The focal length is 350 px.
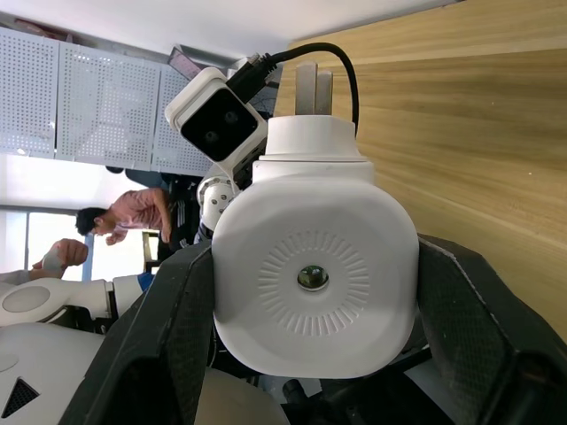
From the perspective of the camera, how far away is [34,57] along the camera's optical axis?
1.140 meters

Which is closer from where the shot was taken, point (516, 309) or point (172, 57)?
point (516, 309)

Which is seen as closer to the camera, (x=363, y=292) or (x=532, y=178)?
(x=363, y=292)

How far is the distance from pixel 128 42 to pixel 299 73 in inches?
51.16

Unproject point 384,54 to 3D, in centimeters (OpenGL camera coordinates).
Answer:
(13.3, 20.9, -45.6)

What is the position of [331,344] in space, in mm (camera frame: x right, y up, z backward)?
(13, -37, -96)

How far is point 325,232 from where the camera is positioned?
90 millimetres

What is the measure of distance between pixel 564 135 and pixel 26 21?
1.461 meters

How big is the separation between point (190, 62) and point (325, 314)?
1.168 metres

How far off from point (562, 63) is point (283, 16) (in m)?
0.498

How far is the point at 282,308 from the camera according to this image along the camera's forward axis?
96 millimetres

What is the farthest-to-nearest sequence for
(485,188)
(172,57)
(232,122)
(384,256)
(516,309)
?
(172,57) > (485,188) > (232,122) > (384,256) > (516,309)

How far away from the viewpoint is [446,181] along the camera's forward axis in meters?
0.351

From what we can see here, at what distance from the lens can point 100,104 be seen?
4.112 ft

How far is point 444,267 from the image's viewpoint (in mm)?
80

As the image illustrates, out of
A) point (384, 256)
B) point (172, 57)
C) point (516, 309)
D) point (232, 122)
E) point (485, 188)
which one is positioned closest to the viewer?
point (516, 309)

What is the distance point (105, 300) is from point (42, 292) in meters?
0.065

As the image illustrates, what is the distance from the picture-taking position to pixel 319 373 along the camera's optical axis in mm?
97

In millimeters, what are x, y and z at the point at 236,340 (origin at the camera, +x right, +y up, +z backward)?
(-13, -37, -98)

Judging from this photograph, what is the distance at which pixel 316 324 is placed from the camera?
0.097 metres

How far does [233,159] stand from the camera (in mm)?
236

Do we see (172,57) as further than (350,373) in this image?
Yes

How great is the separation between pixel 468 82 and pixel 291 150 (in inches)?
12.61
